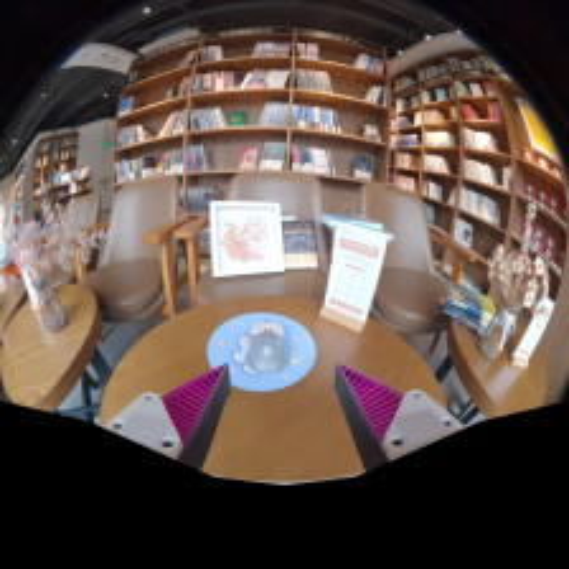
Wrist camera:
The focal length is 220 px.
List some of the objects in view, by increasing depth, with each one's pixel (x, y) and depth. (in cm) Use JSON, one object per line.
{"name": "round wooden side table", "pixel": [301, 433], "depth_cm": 25.5}
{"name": "gray computer mouse", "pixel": [267, 351], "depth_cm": 34.3}
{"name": "round blue mouse pad", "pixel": [227, 344], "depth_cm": 39.8}
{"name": "white sign stand", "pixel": [356, 267], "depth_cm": 42.7}
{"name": "brown leather chair", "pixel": [133, 278], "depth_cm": 77.8}
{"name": "brown leather chair", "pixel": [407, 295], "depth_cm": 79.6}
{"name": "white framed picture", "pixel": [245, 237], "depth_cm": 85.3}
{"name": "book", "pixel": [298, 237], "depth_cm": 93.9}
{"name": "brown leather chair", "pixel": [298, 194], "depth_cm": 98.0}
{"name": "book", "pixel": [237, 118], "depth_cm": 154.5}
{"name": "book", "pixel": [273, 156], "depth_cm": 159.2}
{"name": "book", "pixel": [463, 232], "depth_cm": 170.2}
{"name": "book", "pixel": [361, 163], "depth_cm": 170.9}
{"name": "book", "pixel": [247, 161], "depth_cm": 179.3}

